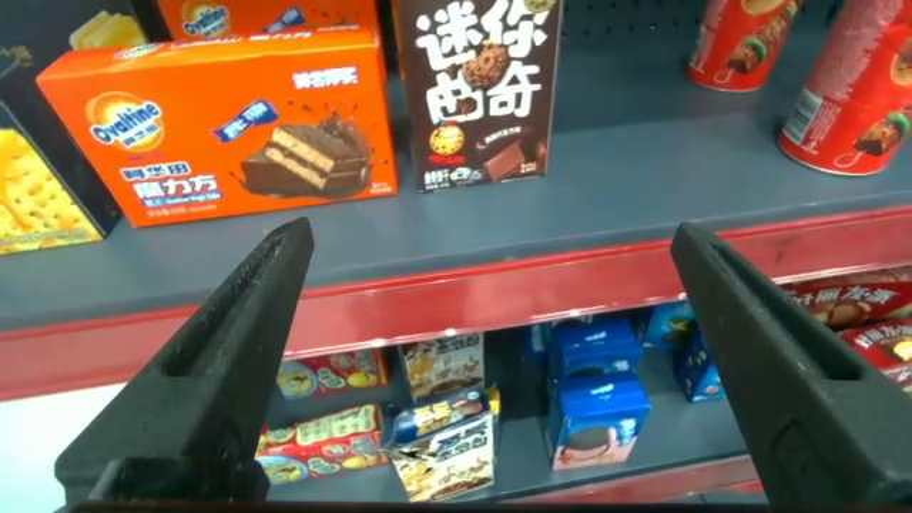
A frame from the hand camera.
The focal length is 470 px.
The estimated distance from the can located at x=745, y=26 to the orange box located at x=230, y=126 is 41.4 cm.
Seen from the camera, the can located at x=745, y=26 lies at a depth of 39.6 cm.
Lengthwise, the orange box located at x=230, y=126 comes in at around 18.5 cm.
